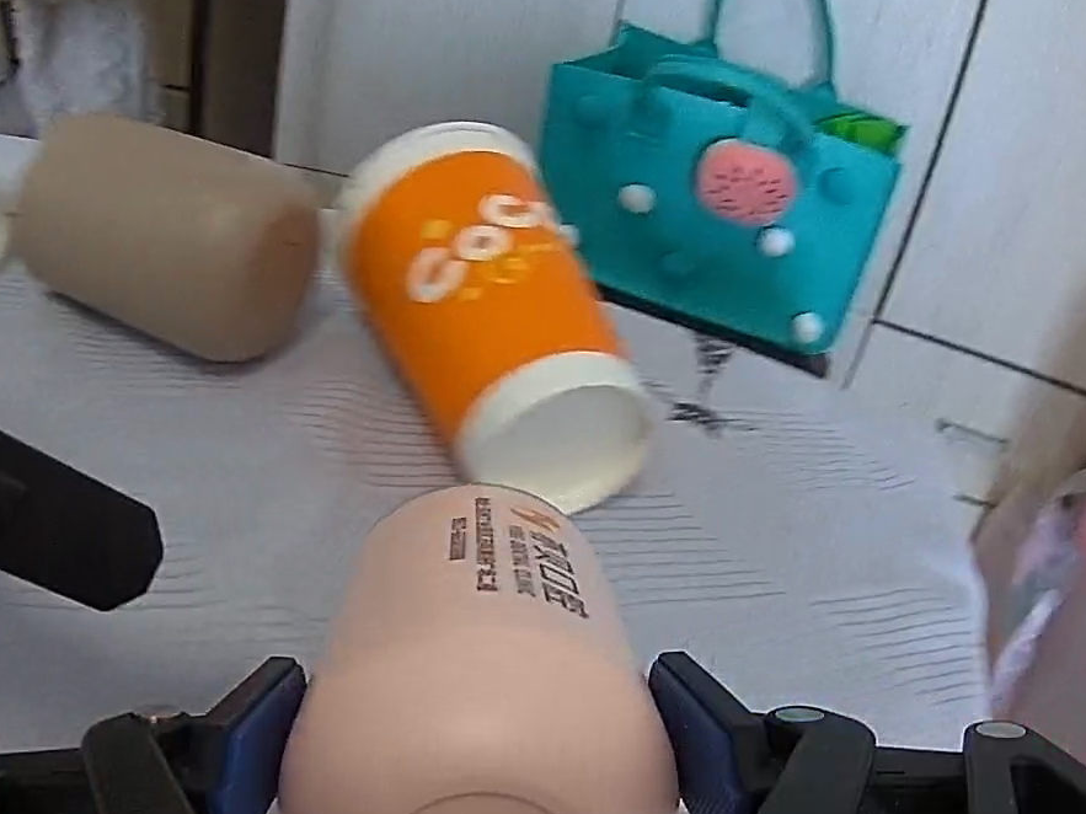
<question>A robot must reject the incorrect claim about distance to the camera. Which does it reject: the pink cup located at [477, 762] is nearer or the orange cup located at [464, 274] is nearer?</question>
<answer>The orange cup is nearer.</answer>
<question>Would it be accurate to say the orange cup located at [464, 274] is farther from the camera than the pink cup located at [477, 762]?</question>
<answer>Yes.</answer>
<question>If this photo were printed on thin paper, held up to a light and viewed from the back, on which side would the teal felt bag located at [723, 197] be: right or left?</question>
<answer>Left.</answer>
